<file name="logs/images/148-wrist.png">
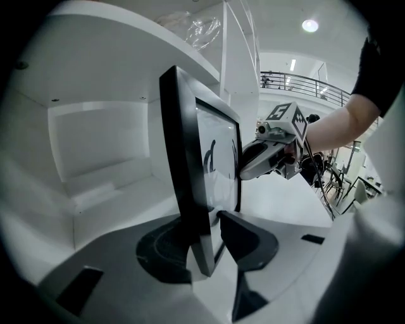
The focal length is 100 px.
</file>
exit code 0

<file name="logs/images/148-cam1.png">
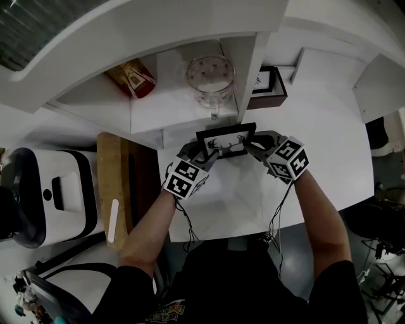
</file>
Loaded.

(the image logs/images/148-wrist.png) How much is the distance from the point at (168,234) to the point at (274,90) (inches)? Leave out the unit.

181.4

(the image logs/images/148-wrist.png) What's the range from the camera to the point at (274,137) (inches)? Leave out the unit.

6.5

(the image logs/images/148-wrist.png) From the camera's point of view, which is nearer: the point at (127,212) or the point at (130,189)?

point at (127,212)

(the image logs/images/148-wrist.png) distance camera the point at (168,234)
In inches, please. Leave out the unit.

2.4

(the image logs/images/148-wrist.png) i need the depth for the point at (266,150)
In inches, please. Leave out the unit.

6.1

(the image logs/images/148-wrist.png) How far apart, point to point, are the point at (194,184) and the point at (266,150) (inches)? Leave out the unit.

5.9

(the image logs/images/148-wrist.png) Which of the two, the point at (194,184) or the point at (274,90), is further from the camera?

point at (274,90)

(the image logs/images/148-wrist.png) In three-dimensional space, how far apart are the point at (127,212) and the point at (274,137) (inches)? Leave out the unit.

13.3

